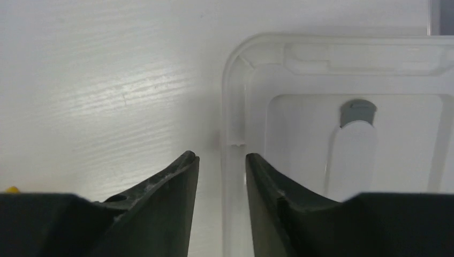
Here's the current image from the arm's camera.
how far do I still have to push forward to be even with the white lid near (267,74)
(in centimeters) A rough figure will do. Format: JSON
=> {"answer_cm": 6}
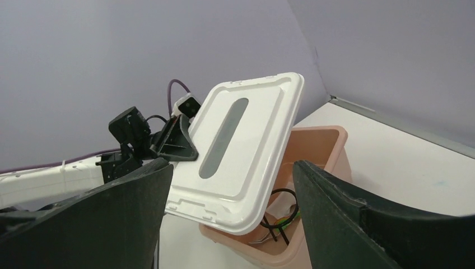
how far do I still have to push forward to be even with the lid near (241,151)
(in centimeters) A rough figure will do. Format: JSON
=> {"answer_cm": 12}
